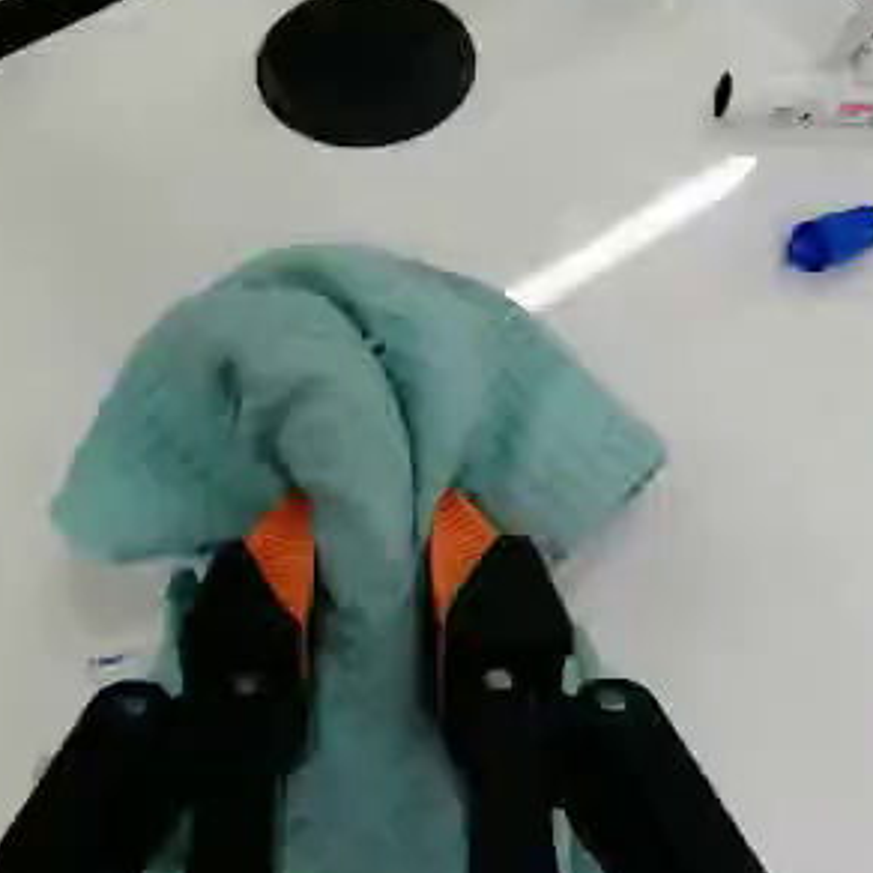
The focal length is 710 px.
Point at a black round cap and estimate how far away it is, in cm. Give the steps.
Location: (369, 67)
Endpoints: (258, 65), (473, 65)
Size in pixels = 473 - 258 = 215 px
True size: about 8.8 cm
Depth = focal length * true size / size in pixels = 710 * 8.8 / 215 = 29.1 cm
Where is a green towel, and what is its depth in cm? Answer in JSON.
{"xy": [369, 381], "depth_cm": 13.8}
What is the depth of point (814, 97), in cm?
26.0
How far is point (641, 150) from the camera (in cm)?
27.0
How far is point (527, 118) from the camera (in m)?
0.278
